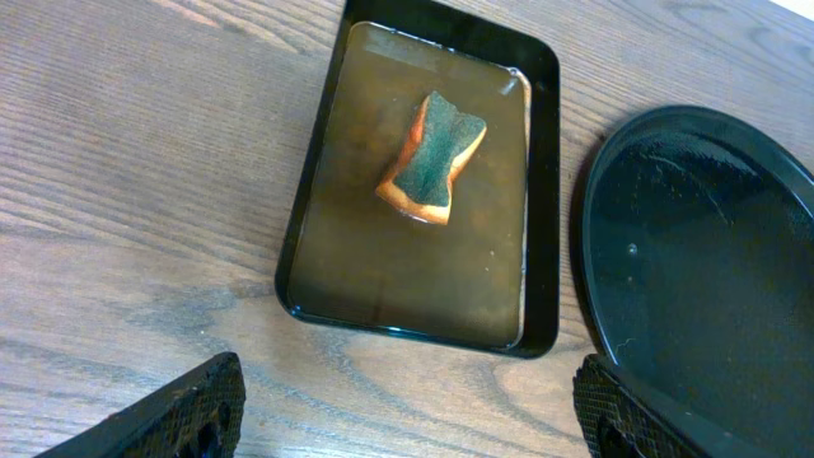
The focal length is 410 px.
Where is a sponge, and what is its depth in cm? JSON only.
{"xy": [448, 131], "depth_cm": 30.8}
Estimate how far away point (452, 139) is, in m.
0.31
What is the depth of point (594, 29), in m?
0.44
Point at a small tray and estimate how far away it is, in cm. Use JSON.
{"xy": [425, 19], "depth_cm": 34.4}
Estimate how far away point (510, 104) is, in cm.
36.8
